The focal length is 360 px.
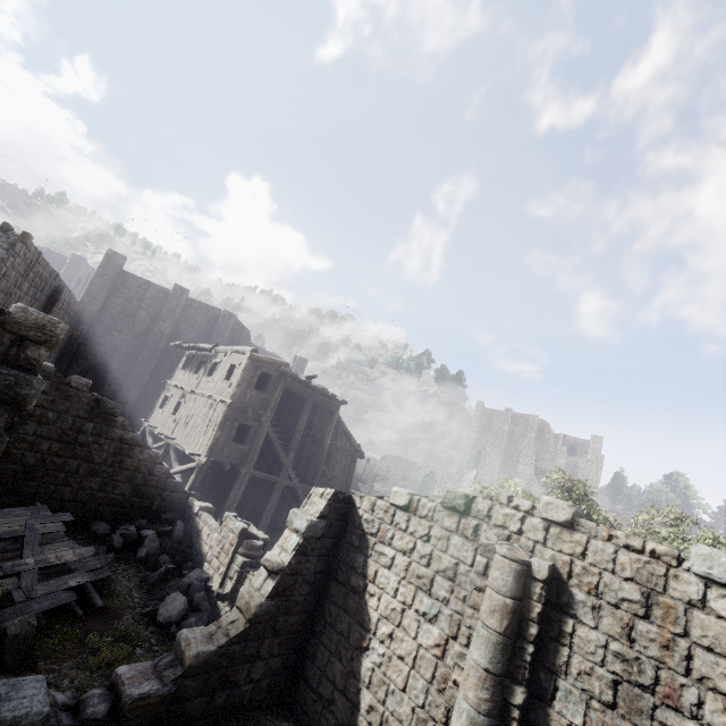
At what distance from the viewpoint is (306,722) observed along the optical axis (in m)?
8.65

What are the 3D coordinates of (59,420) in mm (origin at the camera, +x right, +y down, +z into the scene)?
(-10756, 2031, 12867)

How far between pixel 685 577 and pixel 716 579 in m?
0.37

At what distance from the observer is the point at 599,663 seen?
5953mm

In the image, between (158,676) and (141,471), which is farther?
(141,471)

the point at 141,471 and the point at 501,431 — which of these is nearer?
the point at 141,471

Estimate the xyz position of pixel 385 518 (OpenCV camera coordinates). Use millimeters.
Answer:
(579, 4082, 9500)

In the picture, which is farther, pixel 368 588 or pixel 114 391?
pixel 114 391

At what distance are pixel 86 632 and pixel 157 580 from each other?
296cm

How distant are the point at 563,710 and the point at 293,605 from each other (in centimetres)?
600

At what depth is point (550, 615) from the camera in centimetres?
659

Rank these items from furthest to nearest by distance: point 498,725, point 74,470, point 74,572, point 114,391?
point 114,391, point 74,470, point 74,572, point 498,725

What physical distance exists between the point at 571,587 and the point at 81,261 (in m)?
59.2

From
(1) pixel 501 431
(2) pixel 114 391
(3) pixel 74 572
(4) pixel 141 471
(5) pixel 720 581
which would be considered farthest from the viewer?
(1) pixel 501 431

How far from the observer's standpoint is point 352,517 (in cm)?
1016

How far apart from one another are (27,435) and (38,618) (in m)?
6.27

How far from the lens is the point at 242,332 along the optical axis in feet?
110

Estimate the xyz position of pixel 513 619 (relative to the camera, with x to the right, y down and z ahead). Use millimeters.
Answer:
(2699, 4615, 6520)

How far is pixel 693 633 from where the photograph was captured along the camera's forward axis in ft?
17.9

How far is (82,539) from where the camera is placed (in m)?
12.7

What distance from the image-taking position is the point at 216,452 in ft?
57.3

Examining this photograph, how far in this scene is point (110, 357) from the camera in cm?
2795

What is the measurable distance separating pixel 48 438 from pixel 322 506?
10420 mm
